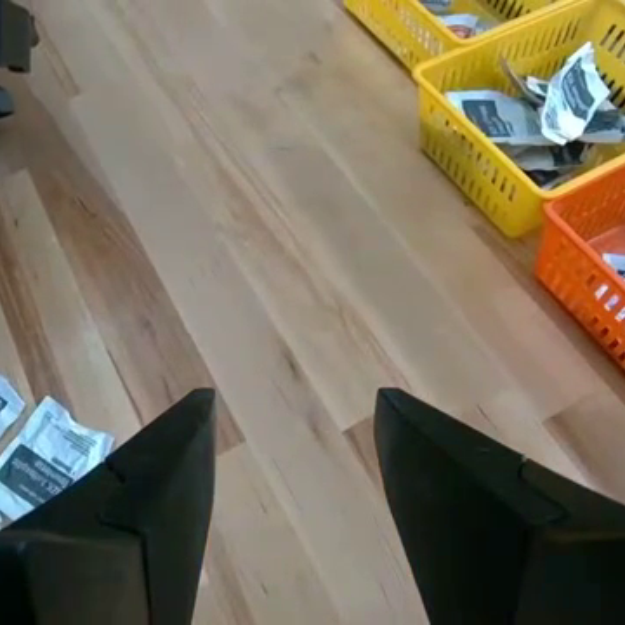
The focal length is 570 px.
Along the gripper's pointing direction, the orange tray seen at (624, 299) lies ahead of the fingertips by 146 millimetres.
Taken left-right from the claw, the orange tray is located 161 millimetres to the right.
